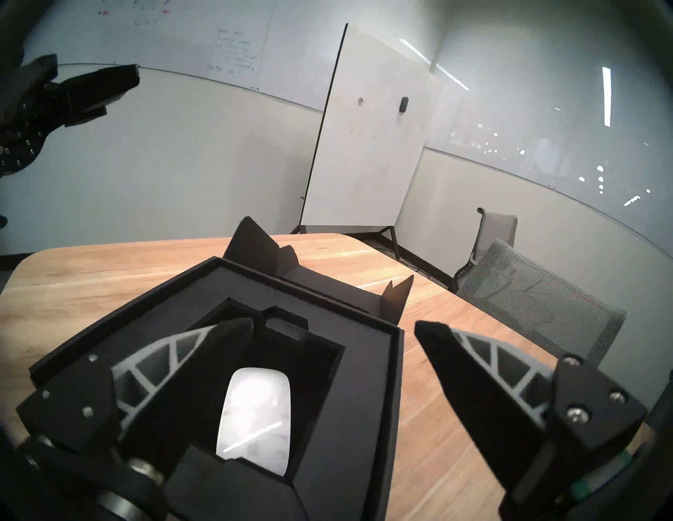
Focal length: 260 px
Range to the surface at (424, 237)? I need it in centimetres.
around 269.3 cm
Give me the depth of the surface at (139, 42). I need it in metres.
around 1.055 m
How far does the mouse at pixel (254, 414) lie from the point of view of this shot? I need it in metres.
around 0.199 m
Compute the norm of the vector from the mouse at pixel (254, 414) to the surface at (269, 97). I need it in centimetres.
around 194.0 cm
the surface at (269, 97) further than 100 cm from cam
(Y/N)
Y
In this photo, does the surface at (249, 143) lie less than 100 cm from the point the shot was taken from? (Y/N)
N
